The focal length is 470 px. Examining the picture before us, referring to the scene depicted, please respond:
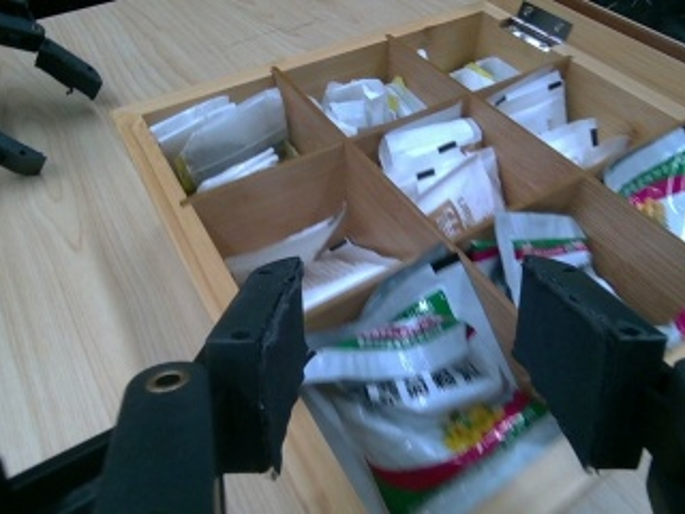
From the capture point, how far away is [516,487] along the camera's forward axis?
10.9 centimetres

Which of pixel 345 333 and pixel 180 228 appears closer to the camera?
pixel 345 333

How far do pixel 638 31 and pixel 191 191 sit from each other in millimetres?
237

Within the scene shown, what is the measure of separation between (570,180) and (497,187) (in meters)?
0.04

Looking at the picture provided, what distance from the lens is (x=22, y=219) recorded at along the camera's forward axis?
0.28m

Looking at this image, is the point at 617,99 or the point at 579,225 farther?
the point at 617,99

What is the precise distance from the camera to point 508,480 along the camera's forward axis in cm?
11.0

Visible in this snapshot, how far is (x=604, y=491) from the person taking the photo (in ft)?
0.57

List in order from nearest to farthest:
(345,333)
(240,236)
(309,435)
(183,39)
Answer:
1. (309,435)
2. (345,333)
3. (240,236)
4. (183,39)

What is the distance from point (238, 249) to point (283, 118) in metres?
0.08

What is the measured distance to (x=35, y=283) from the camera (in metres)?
0.25

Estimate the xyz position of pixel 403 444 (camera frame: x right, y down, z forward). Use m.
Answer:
(0.018, 0.054, 0.133)

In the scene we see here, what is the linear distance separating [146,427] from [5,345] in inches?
8.70

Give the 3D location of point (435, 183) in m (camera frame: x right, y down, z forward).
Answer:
(0.040, -0.032, 0.199)

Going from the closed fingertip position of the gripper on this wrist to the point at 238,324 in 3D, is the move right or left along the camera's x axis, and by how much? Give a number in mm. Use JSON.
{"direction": "left", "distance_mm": 32}

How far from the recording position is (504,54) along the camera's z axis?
0.899 feet

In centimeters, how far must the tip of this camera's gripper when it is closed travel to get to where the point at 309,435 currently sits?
4.6

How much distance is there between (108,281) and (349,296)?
6.46 inches

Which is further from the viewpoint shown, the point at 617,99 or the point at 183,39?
the point at 183,39

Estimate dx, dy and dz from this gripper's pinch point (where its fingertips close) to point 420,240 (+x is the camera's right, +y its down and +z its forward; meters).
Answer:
(0.013, -0.012, 0.059)

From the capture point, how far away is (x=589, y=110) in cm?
23.7

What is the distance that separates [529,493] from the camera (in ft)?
0.35

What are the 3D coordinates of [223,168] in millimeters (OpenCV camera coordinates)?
(-58, -44, 235)

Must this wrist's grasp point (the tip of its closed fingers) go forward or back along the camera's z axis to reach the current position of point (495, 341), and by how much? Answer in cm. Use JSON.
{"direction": "forward", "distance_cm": 3.5}

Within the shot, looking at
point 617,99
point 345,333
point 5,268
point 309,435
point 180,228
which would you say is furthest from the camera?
point 5,268

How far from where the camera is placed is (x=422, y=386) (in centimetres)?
13.8

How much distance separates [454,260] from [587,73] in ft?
0.50
